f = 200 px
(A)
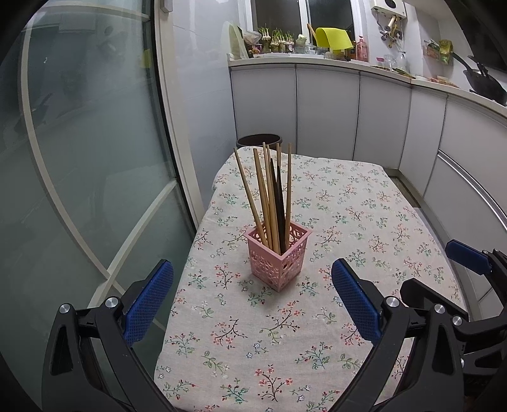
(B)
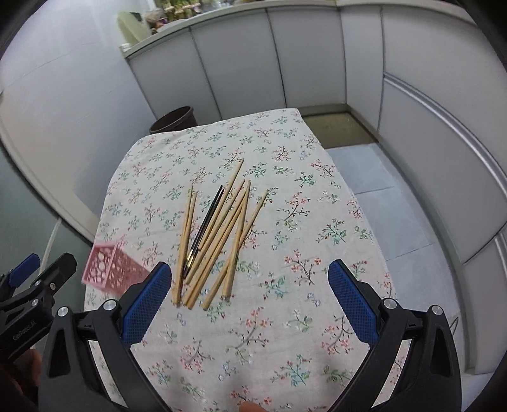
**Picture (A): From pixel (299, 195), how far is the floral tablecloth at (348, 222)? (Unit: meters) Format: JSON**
{"answer_m": 0.159}

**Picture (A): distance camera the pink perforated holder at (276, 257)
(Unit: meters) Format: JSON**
{"answer_m": 0.261}

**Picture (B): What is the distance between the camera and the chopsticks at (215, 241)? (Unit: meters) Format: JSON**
{"answer_m": 0.333}

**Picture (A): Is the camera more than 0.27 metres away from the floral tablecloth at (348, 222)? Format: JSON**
{"answer": true}

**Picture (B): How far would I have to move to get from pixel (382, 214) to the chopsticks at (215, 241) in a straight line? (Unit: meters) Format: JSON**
{"answer_m": 0.630}

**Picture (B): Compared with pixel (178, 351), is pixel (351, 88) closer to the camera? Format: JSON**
{"answer": false}

